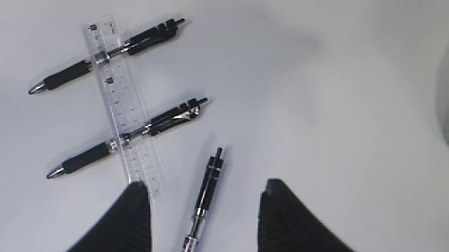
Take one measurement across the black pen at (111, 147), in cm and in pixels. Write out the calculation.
Physical size ≈ 14.4 cm
Edges: (47, 178), (204, 103)
Apparent size = sqrt((204 - 47)^2 + (178 - 103)^2) = 174 px
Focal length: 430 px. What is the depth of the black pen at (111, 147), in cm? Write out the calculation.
Depth = focal length * physical size / apparent size = 430 * 14.4 / 174 = 35.6 cm
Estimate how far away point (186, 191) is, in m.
0.362
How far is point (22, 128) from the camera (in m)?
0.370
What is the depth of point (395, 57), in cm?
38.9
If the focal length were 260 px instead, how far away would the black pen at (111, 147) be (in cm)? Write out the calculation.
Depth = focal length * physical size / apparent size = 260 * 14.4 / 174 = 21.5 cm
